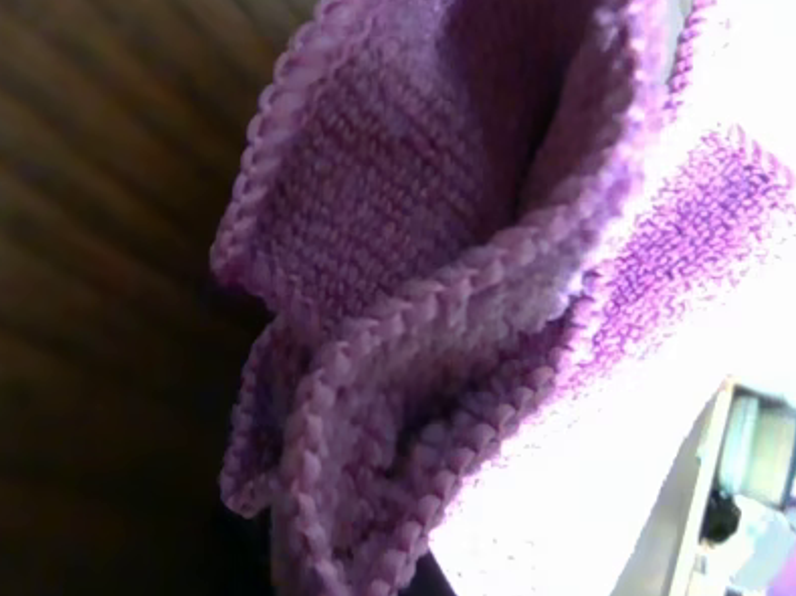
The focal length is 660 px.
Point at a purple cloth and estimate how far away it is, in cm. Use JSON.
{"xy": [498, 209], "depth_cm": 7.5}
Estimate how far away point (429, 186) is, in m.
0.073
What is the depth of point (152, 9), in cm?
6.4
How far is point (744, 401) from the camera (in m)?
1.141
